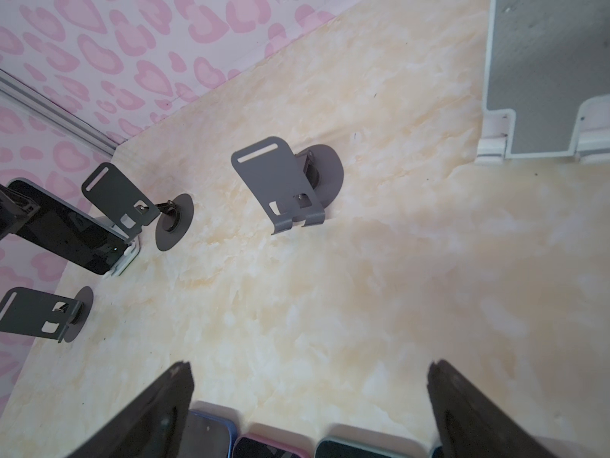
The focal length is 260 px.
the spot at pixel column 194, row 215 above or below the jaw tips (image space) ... Above.
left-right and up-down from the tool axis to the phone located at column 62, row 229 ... 33.5 centimetres left, 7.2 centimetres down.
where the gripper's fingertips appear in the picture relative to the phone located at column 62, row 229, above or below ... Below.
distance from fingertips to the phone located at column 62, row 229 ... 42.9 centimetres.
